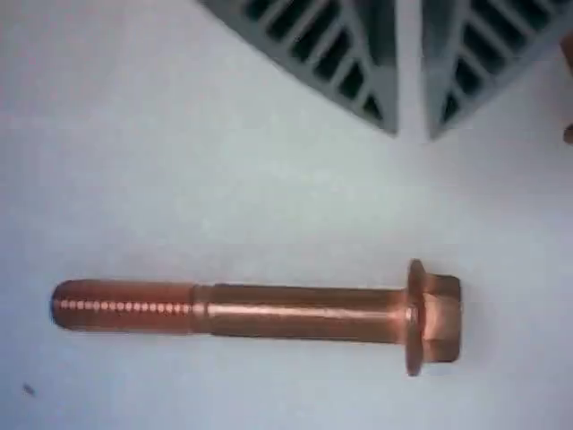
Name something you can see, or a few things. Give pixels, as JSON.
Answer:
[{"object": "copper bolt", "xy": [260, 310]}]

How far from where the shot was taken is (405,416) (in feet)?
0.559
